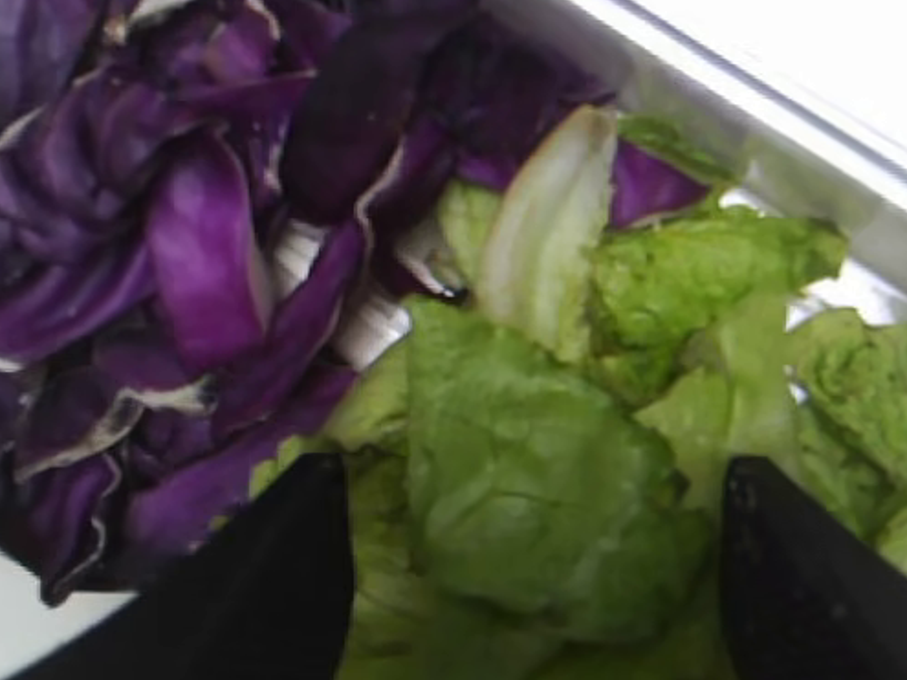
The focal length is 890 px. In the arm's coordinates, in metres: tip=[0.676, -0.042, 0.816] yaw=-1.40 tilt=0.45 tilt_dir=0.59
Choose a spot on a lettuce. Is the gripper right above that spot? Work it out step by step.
Lettuce: at (543, 481)
Going straight down, the gripper lands at: (536, 526)
Offset right in the picture ≈ 0.001 m
Offset up in the picture ≈ 0.006 m
Picture right, in the arm's axes = (cos(yaw), sin(yaw)) = (cos(-1.40), sin(-1.40)) = (0.170, -0.985)
Picture up, in the arm's axes = (-sin(yaw), cos(yaw)) = (0.985, 0.170)
Move = offset right * picture right + offset up * picture up = 0.001 * (0.170, -0.985) + 0.006 * (0.985, 0.170) = (0.006, 0.000) m
Target = tip + move = (0.676, -0.042) + (0.006, 0.000) = (0.682, -0.042) m
Length of the move = sqrt(0.006^2 + 0.000^2) = 0.006 m
Lined up (within 0.02 m)? 0.006 < 0.02, so yes
